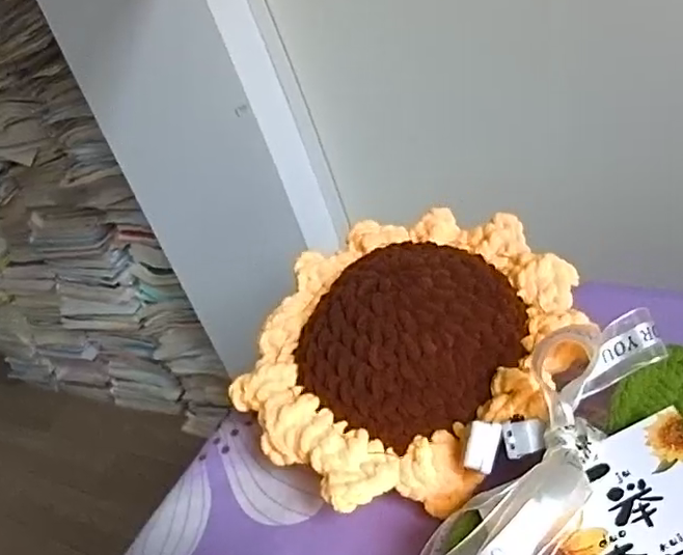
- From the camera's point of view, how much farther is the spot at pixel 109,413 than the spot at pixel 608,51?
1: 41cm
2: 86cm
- 2
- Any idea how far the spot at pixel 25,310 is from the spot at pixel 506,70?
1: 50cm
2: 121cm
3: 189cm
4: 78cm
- 2
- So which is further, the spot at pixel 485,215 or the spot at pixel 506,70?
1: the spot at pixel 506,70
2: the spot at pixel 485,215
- 2
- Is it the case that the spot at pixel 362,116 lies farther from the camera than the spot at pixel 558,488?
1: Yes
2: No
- 1
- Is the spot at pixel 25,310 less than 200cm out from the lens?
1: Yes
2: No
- 1
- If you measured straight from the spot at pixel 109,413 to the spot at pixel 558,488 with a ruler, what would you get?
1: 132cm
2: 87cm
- 1
